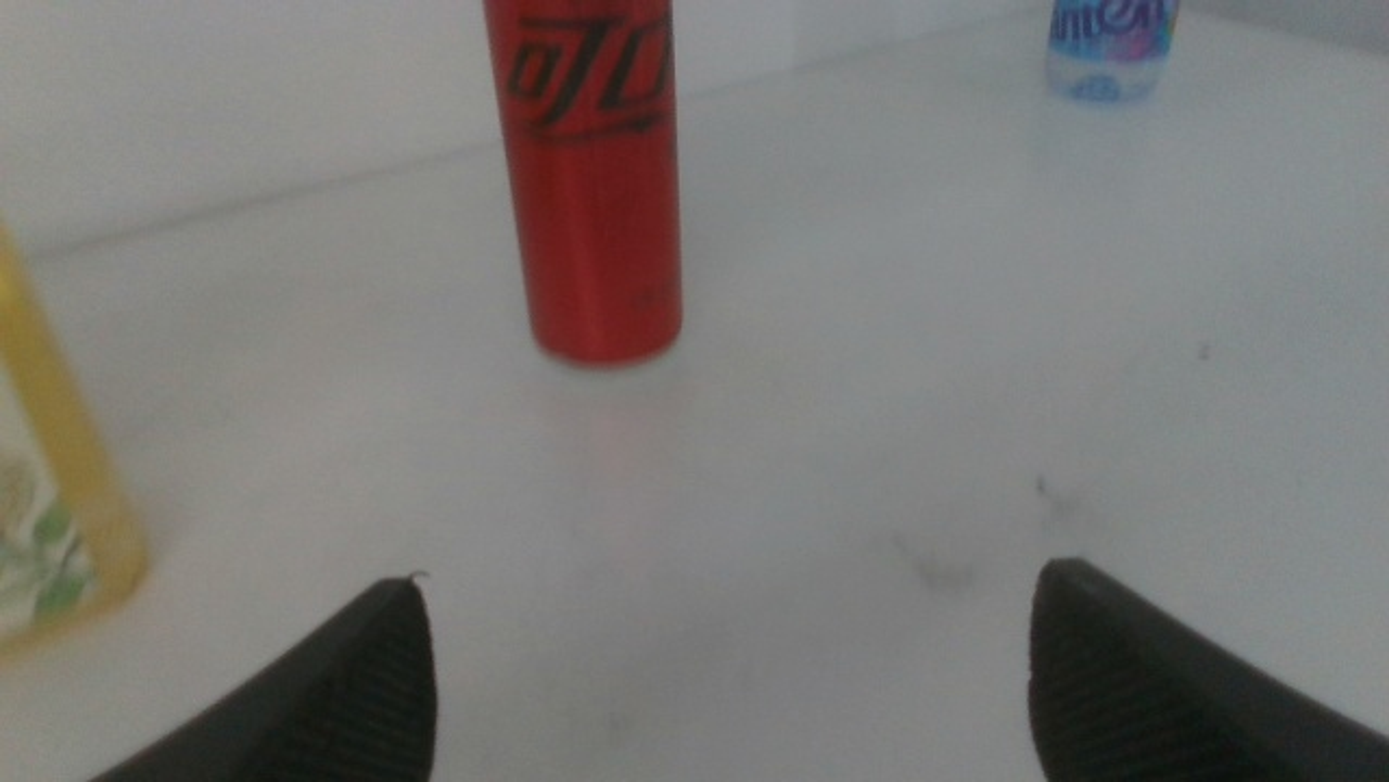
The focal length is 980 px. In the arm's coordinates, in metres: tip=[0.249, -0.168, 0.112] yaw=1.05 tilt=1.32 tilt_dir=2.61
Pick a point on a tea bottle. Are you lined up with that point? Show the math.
Tea bottle: at (46, 522)
Going straight down, the gripper lands: below the image
Offset right in the image ≈ -0.166 m
Offset up in the image ≈ 0.106 m
Image right, in the arm's axes = (cos(yaw), sin(yaw)) = (cos(1.05), sin(1.05)) = (0.498, 0.867)
Image up, in the arm's axes = (-sin(yaw), cos(yaw)) = (-0.867, 0.498)
Move = offset right · image right + offset up · image up = -0.166 · (0.498, 0.867) + 0.106 · (-0.867, 0.498) = (-0.175, -0.091) m
New position = tip + move = (0.249, -0.168) + (-0.175, -0.091) = (0.074, -0.259) m
Distance to move = √((-0.175)² + (-0.091)²) = 0.197 m
Lined up (within 0.02 m)? 0.197 ≥ 0.02, so no
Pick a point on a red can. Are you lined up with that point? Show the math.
Red can: at (591, 177)
Going straight down, the gripper lands: below the image
Offset right in the image ≈ -0.033 m
Offset up in the image ≈ 0.201 m
Image right, in the arm's axes = (cos(yaw), sin(yaw)) = (cos(1.05), sin(1.05)) = (0.498, 0.867)
Image up, in the arm's axes = (-sin(yaw), cos(yaw)) = (-0.867, 0.498)
Move = offset right · image right + offset up · image up = -0.033 · (0.498, 0.867) + 0.201 · (-0.867, 0.498) = (-0.191, 0.071) m
New position = tip + move = (0.249, -0.168) + (-0.191, 0.071) = (0.058, -0.097) m
Distance to move = √((-0.191)² + 0.071²) = 0.204 m
Lined up (within 0.02 m)? 0.204 ≥ 0.02, so no
